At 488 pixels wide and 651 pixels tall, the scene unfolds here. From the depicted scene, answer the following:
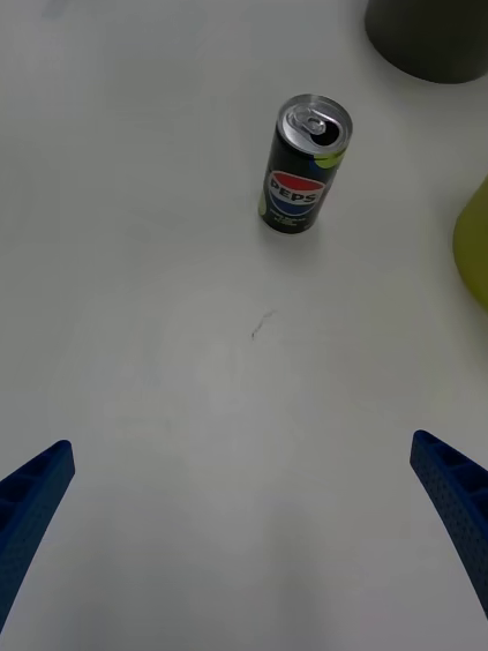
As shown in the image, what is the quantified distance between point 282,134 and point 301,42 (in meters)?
0.25

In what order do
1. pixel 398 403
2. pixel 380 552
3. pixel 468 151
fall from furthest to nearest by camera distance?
pixel 468 151, pixel 398 403, pixel 380 552

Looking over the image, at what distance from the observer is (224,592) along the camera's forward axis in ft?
0.96

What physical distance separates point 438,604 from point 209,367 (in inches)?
8.90

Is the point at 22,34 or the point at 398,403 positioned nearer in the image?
the point at 398,403

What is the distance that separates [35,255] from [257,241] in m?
0.18

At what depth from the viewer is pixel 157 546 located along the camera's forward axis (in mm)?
296

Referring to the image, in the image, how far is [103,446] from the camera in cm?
31.2

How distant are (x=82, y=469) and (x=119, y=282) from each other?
14.0 centimetres

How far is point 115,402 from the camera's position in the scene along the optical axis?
1.060 feet

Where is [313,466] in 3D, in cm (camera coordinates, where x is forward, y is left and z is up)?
(32.6, -5.0, -10.1)

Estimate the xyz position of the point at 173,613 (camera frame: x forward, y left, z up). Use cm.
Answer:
(28.4, 4.4, -18.1)

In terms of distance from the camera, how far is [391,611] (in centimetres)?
30.2

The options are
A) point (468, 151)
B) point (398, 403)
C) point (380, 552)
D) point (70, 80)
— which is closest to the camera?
point (380, 552)

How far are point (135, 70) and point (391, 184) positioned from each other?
26.7 centimetres

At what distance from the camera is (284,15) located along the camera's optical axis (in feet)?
1.59

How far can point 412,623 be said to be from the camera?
0.30m

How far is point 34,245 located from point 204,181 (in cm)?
15.2

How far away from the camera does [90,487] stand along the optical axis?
0.992ft

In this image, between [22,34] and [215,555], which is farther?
[22,34]

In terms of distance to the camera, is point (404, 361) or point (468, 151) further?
point (468, 151)

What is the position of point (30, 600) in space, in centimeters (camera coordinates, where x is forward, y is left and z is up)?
(27.7, 13.2, -17.0)

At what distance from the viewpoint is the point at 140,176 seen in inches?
15.31
